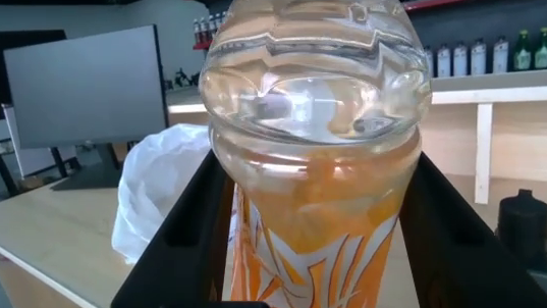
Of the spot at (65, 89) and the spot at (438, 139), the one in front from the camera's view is the spot at (438, 139).
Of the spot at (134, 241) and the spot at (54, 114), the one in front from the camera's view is the spot at (134, 241).
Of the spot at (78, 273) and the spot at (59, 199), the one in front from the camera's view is the spot at (78, 273).
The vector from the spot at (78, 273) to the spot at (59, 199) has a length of 47cm.
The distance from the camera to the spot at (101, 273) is 51cm.
